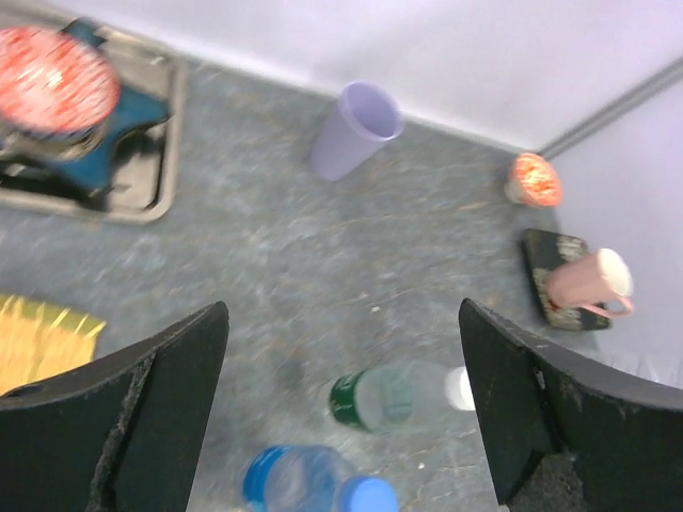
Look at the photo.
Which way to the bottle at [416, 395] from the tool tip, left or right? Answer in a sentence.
In this image, the bottle at [416, 395] sits on the gripper's right.

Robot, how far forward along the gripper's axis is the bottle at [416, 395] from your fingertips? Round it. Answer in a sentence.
Along the gripper's pointing direction, the bottle at [416, 395] lies ahead of the fingertips by 2 in.

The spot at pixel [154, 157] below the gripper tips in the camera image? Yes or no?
No.

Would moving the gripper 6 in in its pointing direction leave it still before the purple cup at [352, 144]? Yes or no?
Yes

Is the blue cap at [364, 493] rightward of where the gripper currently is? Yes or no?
Yes

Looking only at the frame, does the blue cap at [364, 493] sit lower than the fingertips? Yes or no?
Yes.

